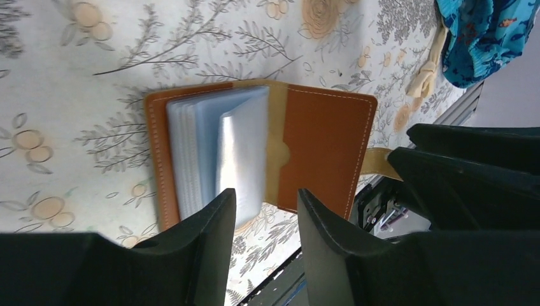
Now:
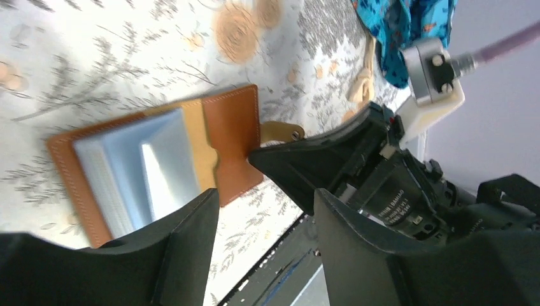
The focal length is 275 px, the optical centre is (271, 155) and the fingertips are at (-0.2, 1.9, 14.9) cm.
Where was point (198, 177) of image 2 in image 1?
[266, 169]
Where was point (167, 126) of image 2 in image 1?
[250, 102]
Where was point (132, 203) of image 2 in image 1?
[204, 177]
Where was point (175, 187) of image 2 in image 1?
[242, 171]
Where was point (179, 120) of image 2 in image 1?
[262, 99]
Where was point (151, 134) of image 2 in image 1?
[235, 108]
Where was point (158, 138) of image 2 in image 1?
[241, 113]
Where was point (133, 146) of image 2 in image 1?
[217, 118]
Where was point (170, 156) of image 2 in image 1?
[246, 137]
